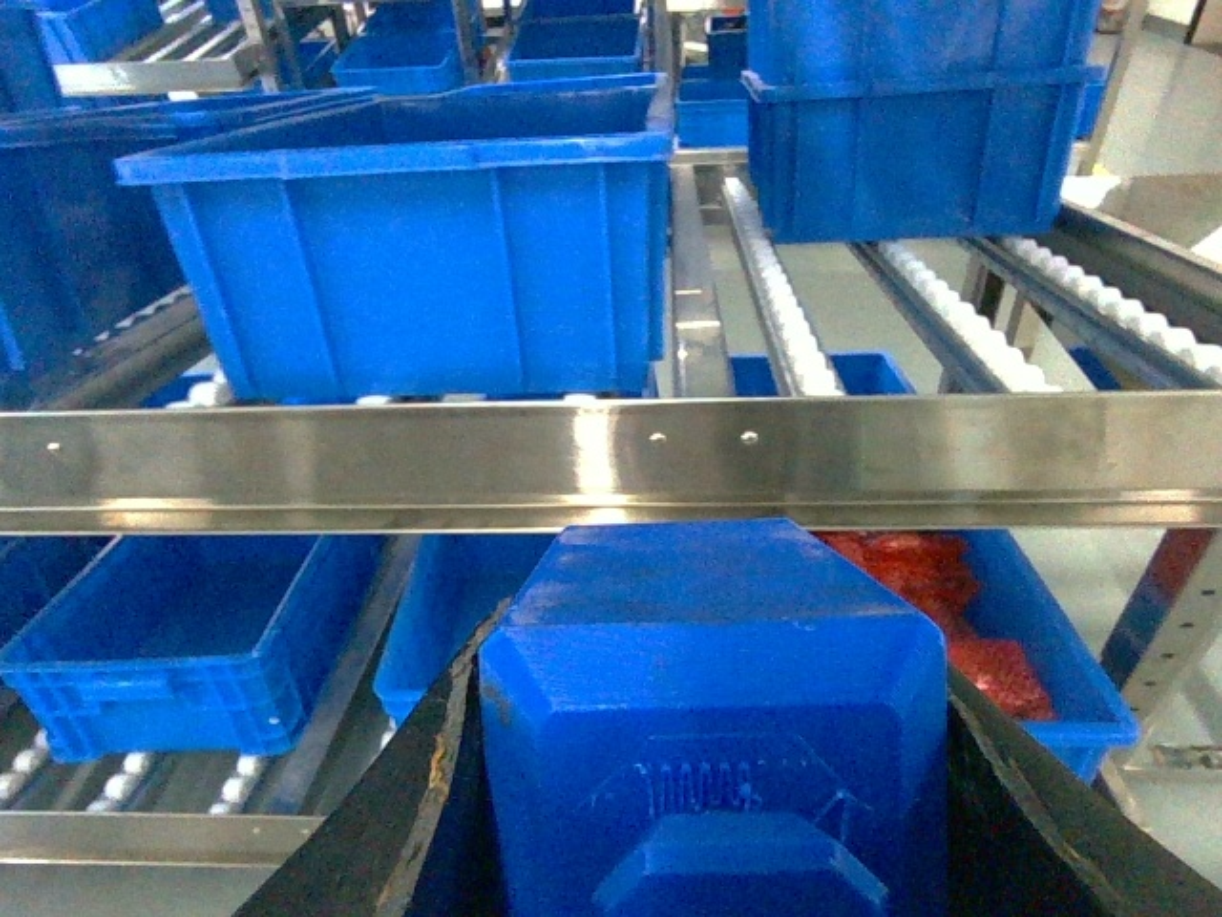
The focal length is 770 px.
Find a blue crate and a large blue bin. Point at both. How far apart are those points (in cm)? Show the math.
Blue crate: at (447, 262), depth ~ 50.2 cm
Large blue bin: at (715, 705), depth ~ 6.6 cm
Offset across the image ~ 20.2 cm
Depth offset = 50.2 - 6.6 = 43.6 cm
Distance = sqrt(offset across the image**2 + depth offset**2) = sqrt(20.2**2 + 43.6**2) = 48.1 cm
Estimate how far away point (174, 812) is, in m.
0.93
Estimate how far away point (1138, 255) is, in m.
0.77
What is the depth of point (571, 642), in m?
0.07
